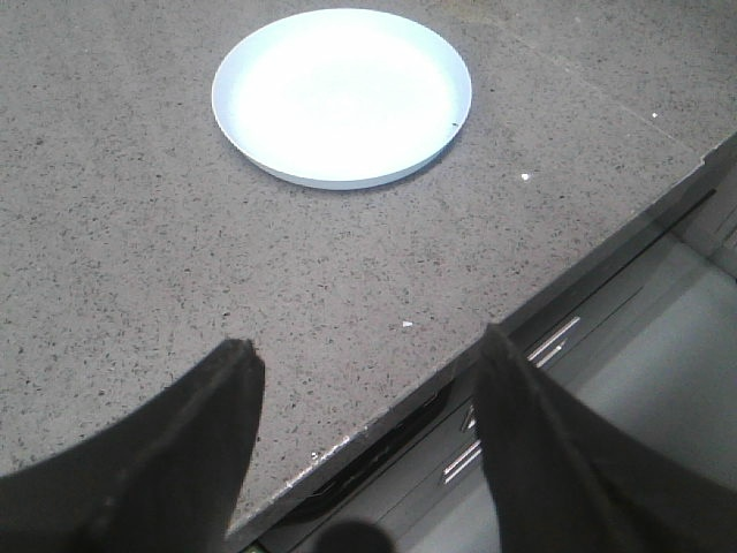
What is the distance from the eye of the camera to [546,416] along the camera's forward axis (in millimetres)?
88

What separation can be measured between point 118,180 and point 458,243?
229 millimetres

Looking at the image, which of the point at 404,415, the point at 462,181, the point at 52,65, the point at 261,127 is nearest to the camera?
the point at 404,415

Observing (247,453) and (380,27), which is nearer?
(247,453)

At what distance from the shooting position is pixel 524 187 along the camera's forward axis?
37.3 cm

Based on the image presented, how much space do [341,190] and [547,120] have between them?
161 millimetres

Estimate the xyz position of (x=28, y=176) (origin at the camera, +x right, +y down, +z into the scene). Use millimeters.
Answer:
(-229, -50, 382)

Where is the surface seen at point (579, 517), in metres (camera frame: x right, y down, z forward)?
(0.028, 0.035, 0.076)

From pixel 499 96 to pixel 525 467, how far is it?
37.1 centimetres

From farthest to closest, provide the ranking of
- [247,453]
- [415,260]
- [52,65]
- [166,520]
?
[52,65] → [415,260] → [247,453] → [166,520]

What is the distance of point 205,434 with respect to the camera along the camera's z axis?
9.1cm

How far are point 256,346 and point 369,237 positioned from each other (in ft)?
0.314

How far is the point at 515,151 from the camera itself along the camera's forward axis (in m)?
0.392

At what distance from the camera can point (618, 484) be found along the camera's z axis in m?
0.069

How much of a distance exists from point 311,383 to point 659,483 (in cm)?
24.0

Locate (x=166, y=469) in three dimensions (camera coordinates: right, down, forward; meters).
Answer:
(-0.028, 0.030, 0.077)

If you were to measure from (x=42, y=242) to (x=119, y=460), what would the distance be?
0.327m

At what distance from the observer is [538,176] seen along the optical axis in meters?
0.378

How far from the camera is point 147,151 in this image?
0.394 m

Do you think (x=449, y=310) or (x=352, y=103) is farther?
(x=352, y=103)

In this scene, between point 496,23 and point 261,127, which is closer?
point 261,127

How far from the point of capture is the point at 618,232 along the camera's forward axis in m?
0.354

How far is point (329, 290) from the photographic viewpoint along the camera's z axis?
1.077 ft
